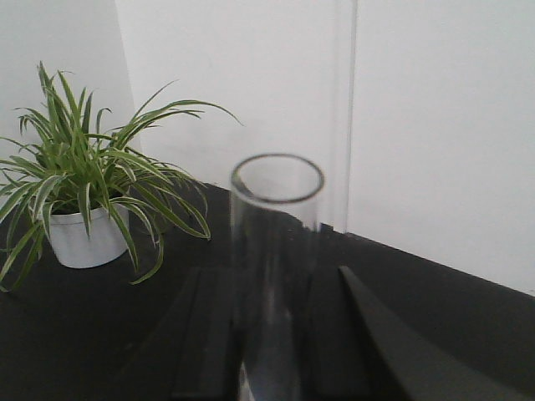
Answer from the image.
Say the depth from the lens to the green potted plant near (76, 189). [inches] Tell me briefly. About 28.2 inches.
